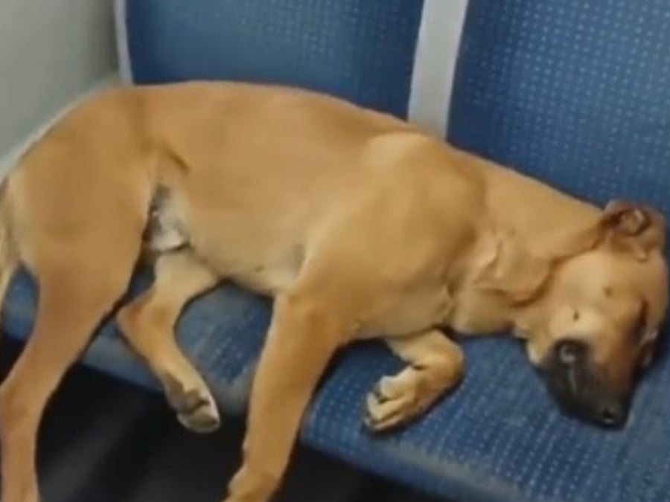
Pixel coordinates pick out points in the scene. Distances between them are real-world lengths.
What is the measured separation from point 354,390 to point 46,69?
0.64 metres

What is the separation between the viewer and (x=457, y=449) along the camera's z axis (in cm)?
159

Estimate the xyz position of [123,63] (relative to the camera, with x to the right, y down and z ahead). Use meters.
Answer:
(-0.27, -0.24, 2.07)

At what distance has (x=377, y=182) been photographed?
5.66 feet

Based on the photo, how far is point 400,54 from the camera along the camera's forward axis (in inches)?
74.3

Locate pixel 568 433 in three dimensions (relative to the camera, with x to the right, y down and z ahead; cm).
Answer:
(23, 18, 163)

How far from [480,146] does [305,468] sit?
1.38 feet

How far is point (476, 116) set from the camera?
187cm

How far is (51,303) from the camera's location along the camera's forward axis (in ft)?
5.55

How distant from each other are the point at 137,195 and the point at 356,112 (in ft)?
0.86

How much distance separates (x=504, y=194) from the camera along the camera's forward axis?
1763 millimetres

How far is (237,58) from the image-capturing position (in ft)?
6.47

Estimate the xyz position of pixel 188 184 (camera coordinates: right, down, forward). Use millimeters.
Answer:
(-160, -73, 1798)

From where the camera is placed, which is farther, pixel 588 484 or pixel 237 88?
pixel 237 88

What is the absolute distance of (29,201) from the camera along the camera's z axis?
5.69ft

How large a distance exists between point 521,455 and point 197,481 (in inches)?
16.9

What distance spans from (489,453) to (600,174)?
0.40 m

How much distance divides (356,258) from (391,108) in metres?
0.32

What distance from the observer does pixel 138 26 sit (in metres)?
2.03
